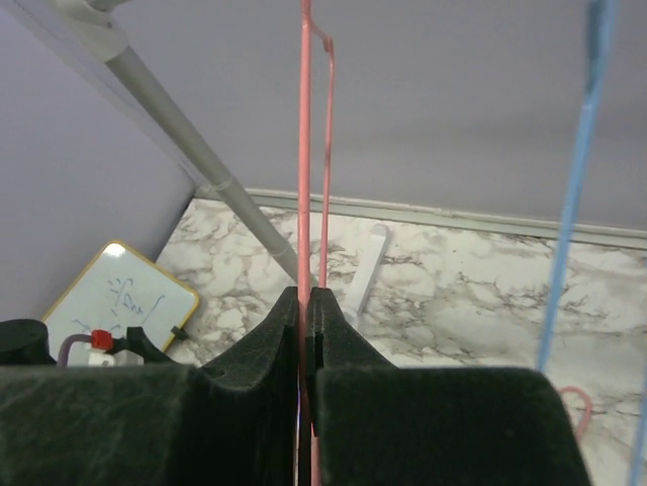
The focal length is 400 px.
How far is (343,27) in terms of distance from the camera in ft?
1.521

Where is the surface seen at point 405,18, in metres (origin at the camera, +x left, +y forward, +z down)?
(-0.087, 0.426, -0.244)

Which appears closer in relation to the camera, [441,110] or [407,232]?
[441,110]

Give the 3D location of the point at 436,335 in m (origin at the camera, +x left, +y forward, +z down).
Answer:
(-0.163, 0.585, 0.133)

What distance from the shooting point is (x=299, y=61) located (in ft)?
1.732

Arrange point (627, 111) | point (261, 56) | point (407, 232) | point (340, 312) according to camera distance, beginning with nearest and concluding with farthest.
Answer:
point (340, 312) < point (627, 111) < point (261, 56) < point (407, 232)

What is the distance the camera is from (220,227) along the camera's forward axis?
2.854 ft

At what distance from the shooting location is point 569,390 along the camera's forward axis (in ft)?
1.609

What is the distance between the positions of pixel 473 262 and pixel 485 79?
28.0 centimetres

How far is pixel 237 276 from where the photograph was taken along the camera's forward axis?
782mm

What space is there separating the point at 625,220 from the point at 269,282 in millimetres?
572

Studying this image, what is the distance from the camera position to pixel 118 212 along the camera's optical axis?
83.0 centimetres

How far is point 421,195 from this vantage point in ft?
2.275

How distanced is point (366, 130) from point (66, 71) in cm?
55.4

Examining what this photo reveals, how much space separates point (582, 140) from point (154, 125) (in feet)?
2.498

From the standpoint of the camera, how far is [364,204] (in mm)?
762

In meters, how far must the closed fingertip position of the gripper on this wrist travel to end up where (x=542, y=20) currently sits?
0.390

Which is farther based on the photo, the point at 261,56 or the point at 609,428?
the point at 261,56

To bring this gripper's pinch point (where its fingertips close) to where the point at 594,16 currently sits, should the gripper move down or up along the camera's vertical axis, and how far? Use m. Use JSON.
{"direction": "up", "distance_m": 0.223}

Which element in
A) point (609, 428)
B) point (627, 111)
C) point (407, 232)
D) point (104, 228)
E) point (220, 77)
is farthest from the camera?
point (104, 228)

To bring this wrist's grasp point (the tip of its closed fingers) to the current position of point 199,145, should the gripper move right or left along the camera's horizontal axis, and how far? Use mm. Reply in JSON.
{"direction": "left", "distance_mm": 92}

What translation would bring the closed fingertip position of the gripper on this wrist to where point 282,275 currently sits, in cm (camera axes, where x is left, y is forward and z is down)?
(7.3, 59.4, 3.9)

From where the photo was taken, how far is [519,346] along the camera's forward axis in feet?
1.761

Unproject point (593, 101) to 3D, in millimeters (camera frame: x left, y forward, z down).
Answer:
(-290, 424, -154)

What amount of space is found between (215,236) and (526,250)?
1.979ft

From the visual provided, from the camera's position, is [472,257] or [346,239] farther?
[346,239]

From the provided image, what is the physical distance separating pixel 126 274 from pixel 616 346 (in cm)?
78.6
